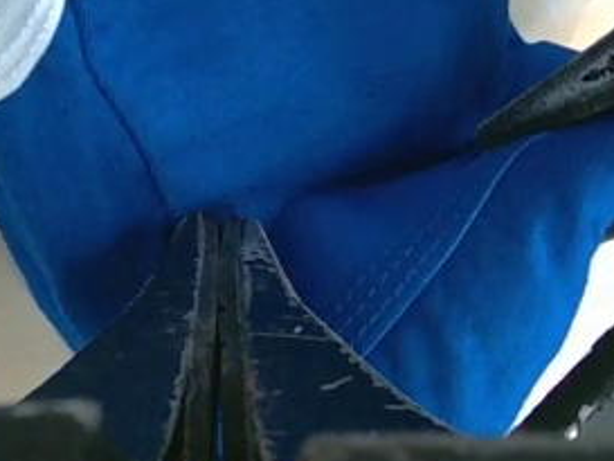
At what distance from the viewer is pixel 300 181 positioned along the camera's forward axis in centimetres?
14.8

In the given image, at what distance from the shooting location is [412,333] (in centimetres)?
13.4

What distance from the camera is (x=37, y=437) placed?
3.4 centimetres

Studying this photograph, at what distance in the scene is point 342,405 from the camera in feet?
0.269

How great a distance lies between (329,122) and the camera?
0.147m

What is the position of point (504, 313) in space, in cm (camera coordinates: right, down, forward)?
(2.6, 1.1, 13.4)

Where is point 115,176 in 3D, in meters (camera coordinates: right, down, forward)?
(-0.026, -0.007, 0.130)

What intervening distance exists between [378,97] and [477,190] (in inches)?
0.87

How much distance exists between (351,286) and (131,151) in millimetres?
36

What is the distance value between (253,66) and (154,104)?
0.016 m

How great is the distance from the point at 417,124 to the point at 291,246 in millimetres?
29

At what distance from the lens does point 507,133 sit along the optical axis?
146 mm

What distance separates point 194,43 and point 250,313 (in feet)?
0.148

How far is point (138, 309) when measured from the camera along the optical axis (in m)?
0.105

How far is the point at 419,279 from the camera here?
0.135 metres

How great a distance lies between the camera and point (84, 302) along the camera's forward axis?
0.132 metres

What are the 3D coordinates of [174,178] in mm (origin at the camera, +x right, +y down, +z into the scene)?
(-19, -7, 137)

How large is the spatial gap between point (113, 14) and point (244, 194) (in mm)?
35
